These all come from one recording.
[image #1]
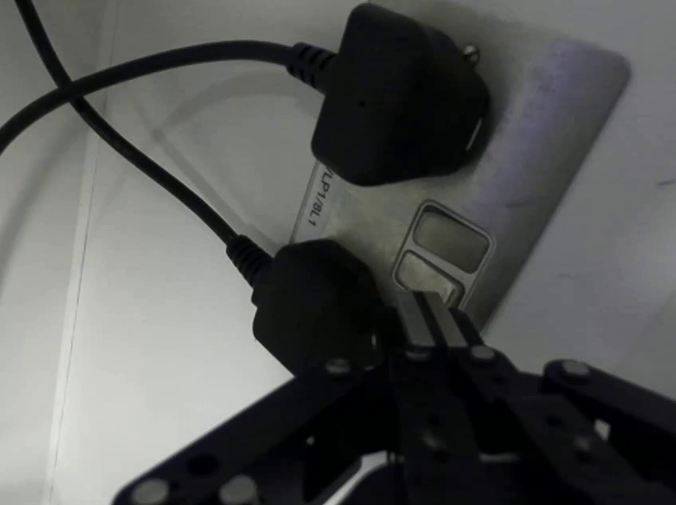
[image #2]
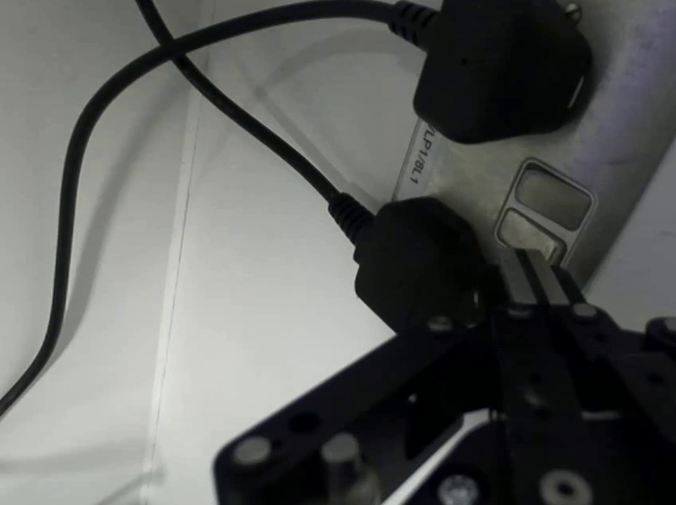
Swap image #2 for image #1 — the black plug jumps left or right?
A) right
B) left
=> B) left
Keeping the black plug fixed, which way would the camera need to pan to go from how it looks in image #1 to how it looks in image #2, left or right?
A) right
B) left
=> B) left
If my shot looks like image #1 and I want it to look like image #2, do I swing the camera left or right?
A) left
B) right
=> A) left
